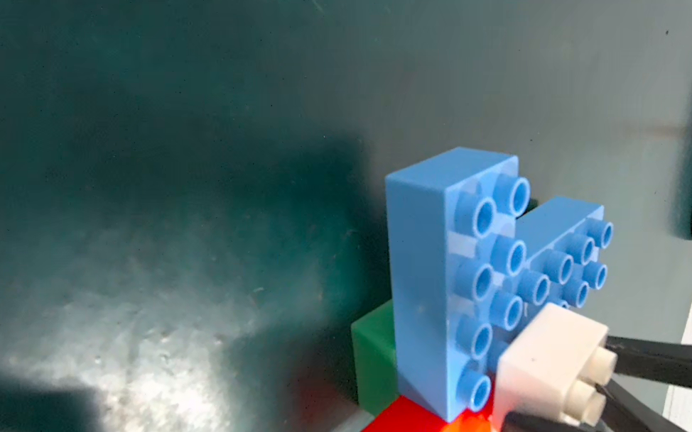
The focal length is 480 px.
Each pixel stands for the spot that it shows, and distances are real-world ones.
Give an estimate of the distance between point <231, 286> and point <249, 119>.

3.6 cm

In this picture, how far from the camera is point <519, 371>?

12.7 cm

i need the depth for point <234, 195>

11.1 cm

Give me the depth of point <582, 92>.

22.6 cm

Find the depth of point <666, 27>.

29.5 cm

Where along the depth axis is point <231, 286>, counting from the camera?

11.5 cm

what is distance of point <203, 201> to the camera

10.6 cm

Give the 3D distance separating point <666, 27> and point <234, 195>.

31.2 cm

